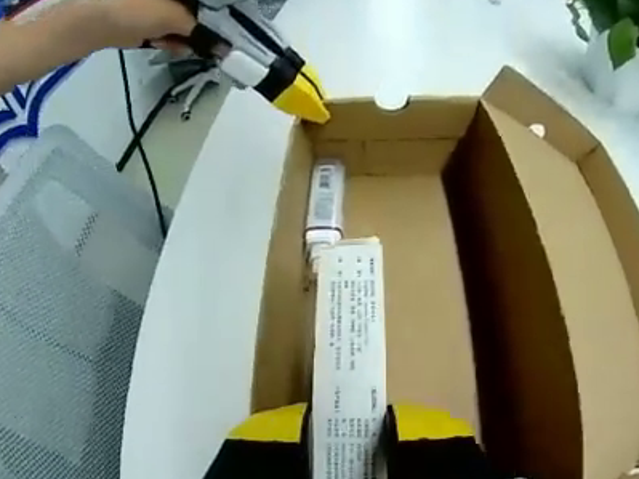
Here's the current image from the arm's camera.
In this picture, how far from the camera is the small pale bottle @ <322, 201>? 27.4 centimeters
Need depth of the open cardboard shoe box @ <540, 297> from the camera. 15.7 centimeters
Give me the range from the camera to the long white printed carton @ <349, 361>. 11.8 centimeters
